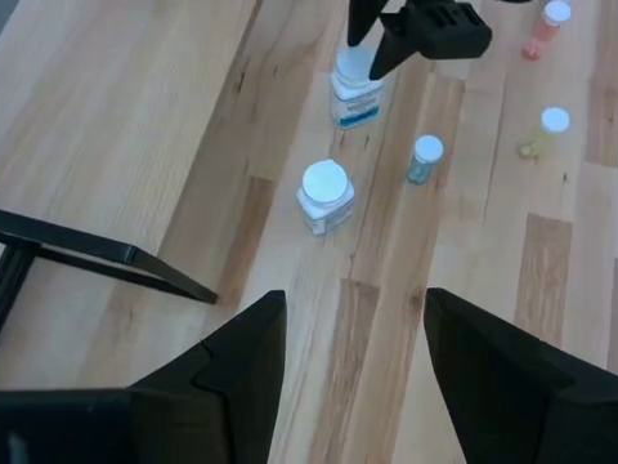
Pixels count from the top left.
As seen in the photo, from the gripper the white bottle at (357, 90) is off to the right.
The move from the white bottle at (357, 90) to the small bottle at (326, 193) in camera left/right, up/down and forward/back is 31 millimeters to the left, 105 millimeters down and 47 millimeters back.
